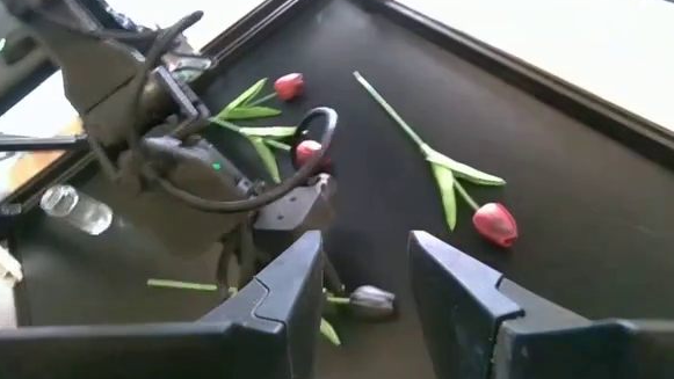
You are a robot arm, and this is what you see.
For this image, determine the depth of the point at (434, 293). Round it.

9 cm

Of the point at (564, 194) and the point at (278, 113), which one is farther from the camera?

The point at (278, 113)

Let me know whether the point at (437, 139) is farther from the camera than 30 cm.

Yes

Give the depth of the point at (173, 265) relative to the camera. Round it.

51 cm

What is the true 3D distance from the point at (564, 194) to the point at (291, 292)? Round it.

42 cm

